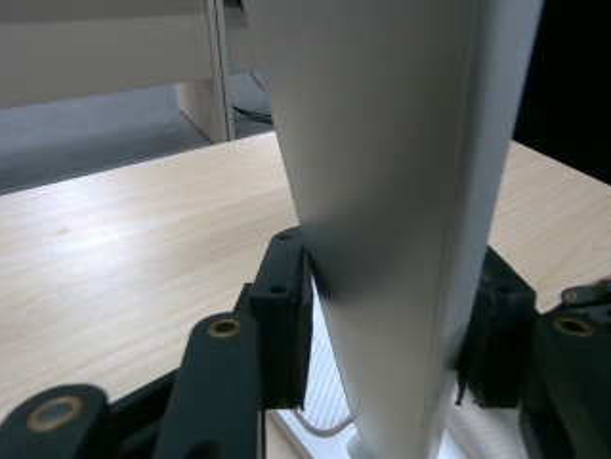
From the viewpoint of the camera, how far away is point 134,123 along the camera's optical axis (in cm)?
206.8

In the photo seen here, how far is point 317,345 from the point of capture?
0.242m

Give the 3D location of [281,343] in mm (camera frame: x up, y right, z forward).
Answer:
(-21, -4, 77)

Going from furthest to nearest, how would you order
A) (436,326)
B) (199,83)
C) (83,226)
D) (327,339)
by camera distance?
(199,83), (83,226), (327,339), (436,326)

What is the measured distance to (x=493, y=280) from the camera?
7.6 centimetres

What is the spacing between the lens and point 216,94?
66.76 inches

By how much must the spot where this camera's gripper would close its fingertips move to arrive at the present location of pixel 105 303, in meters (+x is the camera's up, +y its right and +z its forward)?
(-0.043, -0.156, 0.184)

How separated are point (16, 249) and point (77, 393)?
0.340 m

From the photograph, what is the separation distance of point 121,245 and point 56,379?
120mm

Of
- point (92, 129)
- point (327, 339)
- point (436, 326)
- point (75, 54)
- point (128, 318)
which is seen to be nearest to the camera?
point (436, 326)

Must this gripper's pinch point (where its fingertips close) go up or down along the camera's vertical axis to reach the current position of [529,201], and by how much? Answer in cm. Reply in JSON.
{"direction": "up", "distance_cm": 3.6}

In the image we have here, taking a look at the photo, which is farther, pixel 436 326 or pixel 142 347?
pixel 142 347

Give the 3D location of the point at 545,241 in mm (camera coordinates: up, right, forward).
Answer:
(-11, 216, 355)

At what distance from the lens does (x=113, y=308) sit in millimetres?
292

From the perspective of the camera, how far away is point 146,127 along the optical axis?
203.4 cm

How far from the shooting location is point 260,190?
41.4 cm

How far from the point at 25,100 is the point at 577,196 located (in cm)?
153.4

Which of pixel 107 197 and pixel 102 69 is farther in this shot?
pixel 102 69

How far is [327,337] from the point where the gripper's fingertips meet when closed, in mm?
146

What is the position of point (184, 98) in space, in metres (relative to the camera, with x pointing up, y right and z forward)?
(0.633, -0.582, 2.055)

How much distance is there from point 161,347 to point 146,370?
0.056 ft

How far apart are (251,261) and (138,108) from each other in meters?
2.135

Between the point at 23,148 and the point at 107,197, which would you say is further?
the point at 23,148

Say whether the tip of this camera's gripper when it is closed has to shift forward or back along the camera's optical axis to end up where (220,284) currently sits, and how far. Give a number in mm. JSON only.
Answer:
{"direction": "forward", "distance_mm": 200}

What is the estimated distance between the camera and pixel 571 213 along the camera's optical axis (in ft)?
1.277

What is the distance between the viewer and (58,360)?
0.260m

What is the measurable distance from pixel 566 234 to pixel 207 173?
1.167 feet
